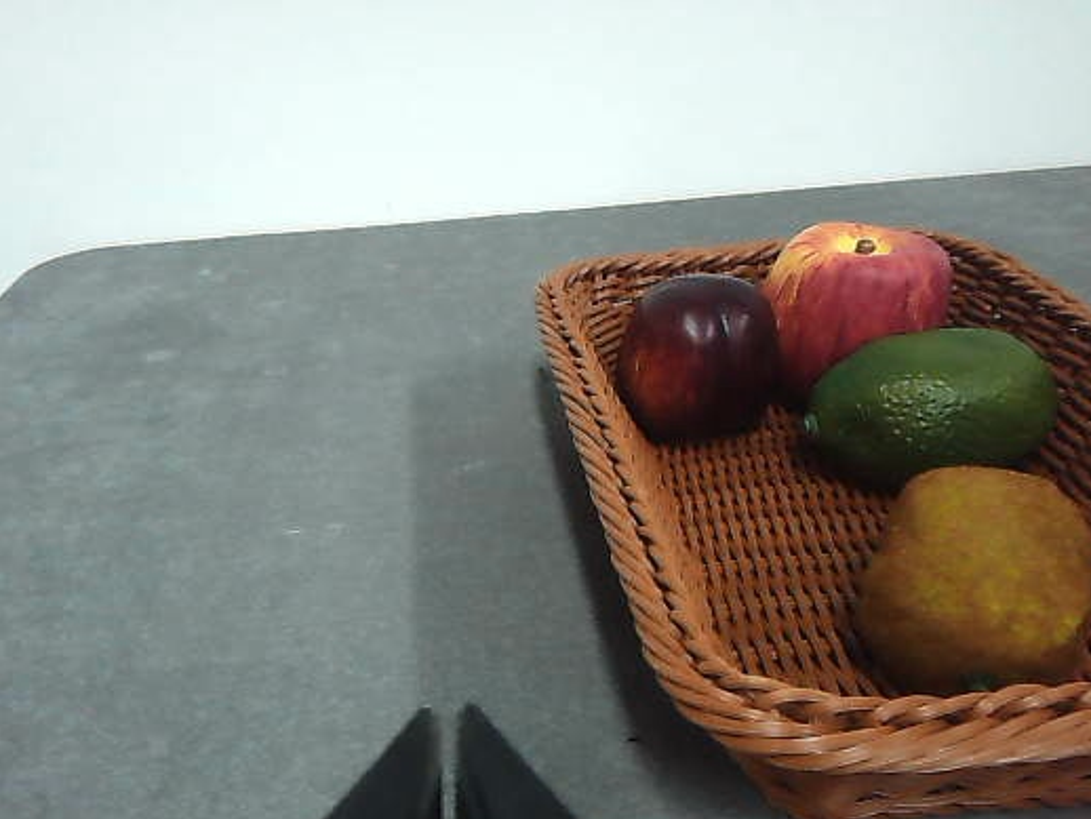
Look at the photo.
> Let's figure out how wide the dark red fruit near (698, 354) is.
62mm
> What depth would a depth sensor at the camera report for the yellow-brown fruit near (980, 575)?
241mm
